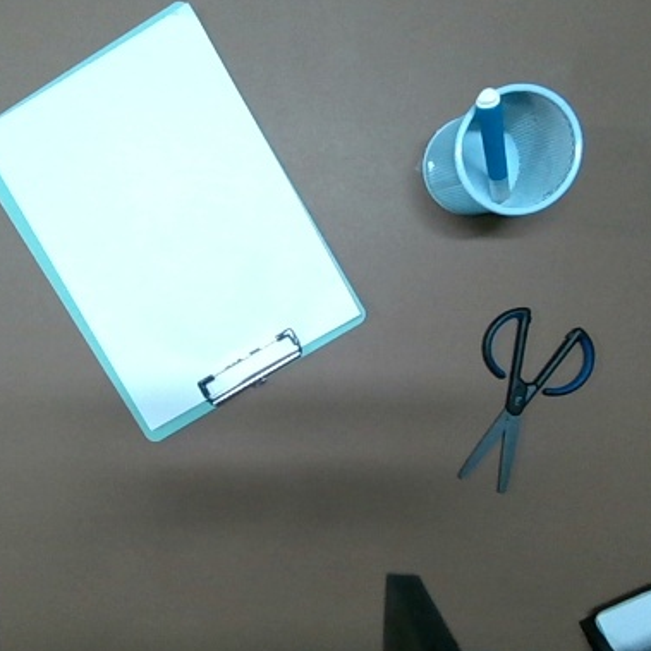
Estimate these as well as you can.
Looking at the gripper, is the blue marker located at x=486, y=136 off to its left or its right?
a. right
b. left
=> a
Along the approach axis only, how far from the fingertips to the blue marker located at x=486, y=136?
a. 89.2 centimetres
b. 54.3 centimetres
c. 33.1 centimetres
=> c
